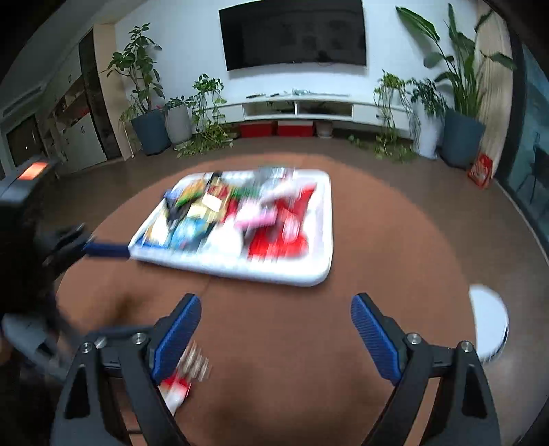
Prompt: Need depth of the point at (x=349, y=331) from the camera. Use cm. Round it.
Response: 18

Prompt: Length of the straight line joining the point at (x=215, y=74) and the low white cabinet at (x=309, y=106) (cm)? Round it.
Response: 111

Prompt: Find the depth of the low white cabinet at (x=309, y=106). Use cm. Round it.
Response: 179

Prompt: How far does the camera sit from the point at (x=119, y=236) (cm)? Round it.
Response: 32

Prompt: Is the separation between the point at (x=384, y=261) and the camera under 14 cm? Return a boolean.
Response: False

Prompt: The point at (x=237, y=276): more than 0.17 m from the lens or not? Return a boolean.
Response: True

